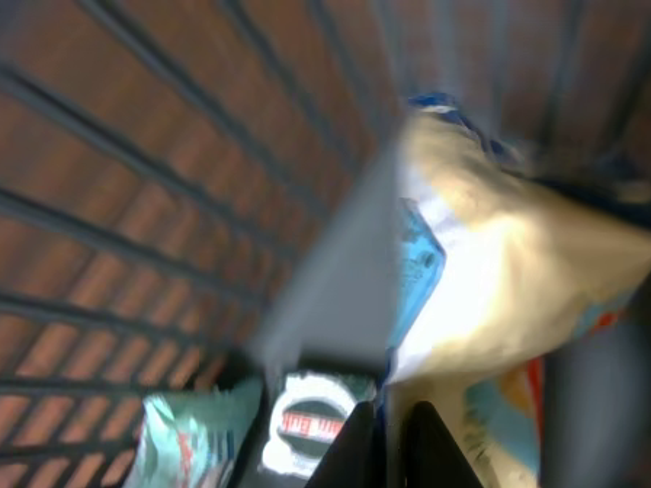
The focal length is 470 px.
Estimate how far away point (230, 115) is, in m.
0.214
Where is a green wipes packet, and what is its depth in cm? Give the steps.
Pixel: (196, 423)
Opposite edges: (140, 437), (233, 467)
Size in the image = sqrt((233 - 140)**2 + (467 - 437)**2) = 98 px
Actual size ~ 5.5 cm
Distance from the camera = focal length * actual size / size in the image = 470 * 5.5 / 98 = 26.4 cm
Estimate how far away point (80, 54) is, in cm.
15.4
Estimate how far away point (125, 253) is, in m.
0.208
